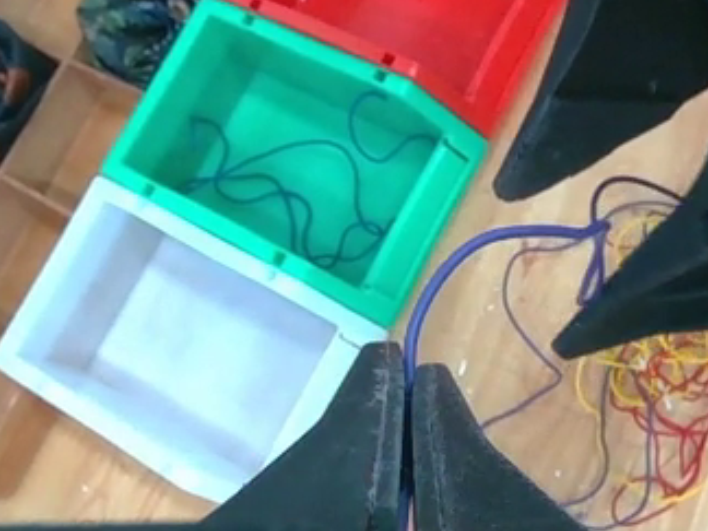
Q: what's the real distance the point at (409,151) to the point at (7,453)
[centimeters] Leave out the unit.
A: 30.0
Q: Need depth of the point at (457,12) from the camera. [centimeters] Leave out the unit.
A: 58.9
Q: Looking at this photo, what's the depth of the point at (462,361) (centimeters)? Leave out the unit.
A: 54.3
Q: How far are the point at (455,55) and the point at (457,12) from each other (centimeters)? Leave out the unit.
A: 3.0
